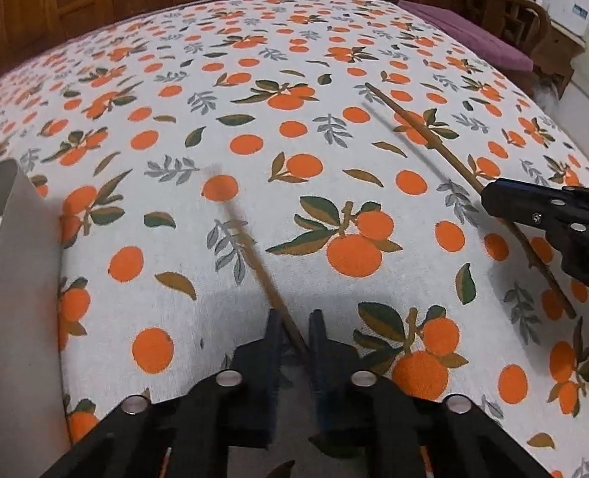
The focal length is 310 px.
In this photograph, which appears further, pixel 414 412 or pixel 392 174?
pixel 392 174

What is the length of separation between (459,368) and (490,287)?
0.165 feet

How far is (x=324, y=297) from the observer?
0.449 feet

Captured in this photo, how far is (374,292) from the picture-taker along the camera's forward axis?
13.9 centimetres

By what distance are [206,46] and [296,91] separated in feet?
0.510

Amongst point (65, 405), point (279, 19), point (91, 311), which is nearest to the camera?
point (65, 405)

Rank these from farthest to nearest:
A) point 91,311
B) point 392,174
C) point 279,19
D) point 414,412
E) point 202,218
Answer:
point 279,19 → point 392,174 → point 202,218 → point 91,311 → point 414,412

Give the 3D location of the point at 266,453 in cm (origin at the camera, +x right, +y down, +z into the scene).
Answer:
(-1.1, 8.4, 9.9)

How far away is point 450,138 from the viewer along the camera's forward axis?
0.210m

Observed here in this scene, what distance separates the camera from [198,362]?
0.388 ft

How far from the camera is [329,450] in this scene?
0.328 ft

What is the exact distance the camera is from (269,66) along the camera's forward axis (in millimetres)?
258

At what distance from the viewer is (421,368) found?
0.119m

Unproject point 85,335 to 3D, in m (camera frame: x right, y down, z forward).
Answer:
(-0.101, 0.046, 0.119)

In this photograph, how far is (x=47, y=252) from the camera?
0.126 metres

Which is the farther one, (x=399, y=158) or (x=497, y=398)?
(x=399, y=158)

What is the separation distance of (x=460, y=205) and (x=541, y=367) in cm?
11.0

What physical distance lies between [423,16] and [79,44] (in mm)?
953

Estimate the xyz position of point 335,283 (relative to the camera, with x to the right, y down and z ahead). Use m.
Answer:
(0.019, 0.020, 0.141)

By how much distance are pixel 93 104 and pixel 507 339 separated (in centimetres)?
36.6

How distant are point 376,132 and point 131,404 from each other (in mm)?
211

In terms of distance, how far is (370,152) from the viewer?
0.193 m

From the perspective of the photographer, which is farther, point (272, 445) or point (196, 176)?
point (196, 176)
